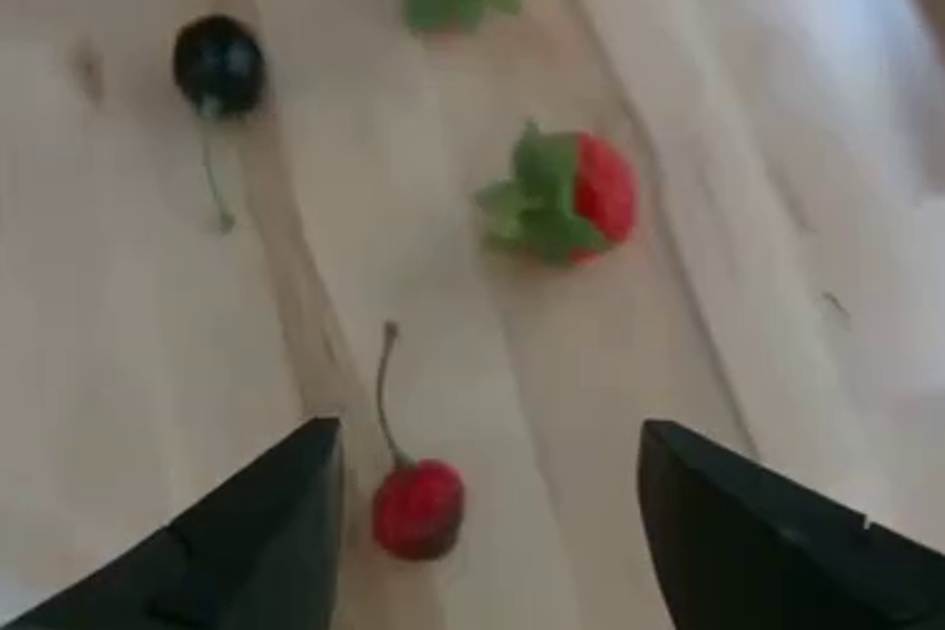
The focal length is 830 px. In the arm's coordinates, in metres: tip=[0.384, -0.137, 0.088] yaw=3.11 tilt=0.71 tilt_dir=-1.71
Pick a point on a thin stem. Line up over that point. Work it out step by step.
Thin stem: at (391, 328)
Going straight down, the gripper lands at: (448, 518)
Offset right in the picture ≈ -0.013 m
Offset up in the picture ≈ 0.050 m
Picture right, in the arm's axes = (cos(yaw), sin(yaw)) = (cos(3.11), sin(3.11)) = (-1.000, 0.032)
Picture up, in the arm's axes = (-sin(yaw), cos(yaw)) = (-0.032, -1.000)
Move = offset right × picture right + offset up × picture up = -0.013 × (-1.000, 0.032) + 0.050 × (-0.032, -1.000) = (0.011, -0.050) m
Target = tip + move = (0.384, -0.137) + (0.011, -0.050) = (0.395, -0.187) m
Distance to move = √(0.011² + (-0.050)²) = 0.051 m
Lined up before moving (within 0.02 m)? 0.051 ≥ 0.02, so no
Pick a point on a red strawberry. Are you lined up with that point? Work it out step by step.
Red strawberry: at (558, 207)
Going straight down, the gripper lands at: (448, 518)
Offset right in the picture ≈ 0.026 m
Offset up in the picture ≈ 0.072 m
Picture right, in the arm's axes = (cos(yaw), sin(yaw)) = (cos(3.11), sin(3.11)) = (-1.000, 0.032)
Picture up, in the arm's axes = (-sin(yaw), cos(yaw)) = (-0.032, -1.000)
Move = offset right × picture right + offset up × picture up = 0.026 × (-1.000, 0.032) + 0.072 × (-0.032, -1.000) = (-0.028, -0.071) m
Target = tip + move = (0.384, -0.137) + (-0.028, -0.071) = (0.356, -0.208) m
Distance to move = √((-0.028)² + (-0.071)²) = 0.076 m
Lined up (within 0.02 m)? 0.076 ≥ 0.02, so no
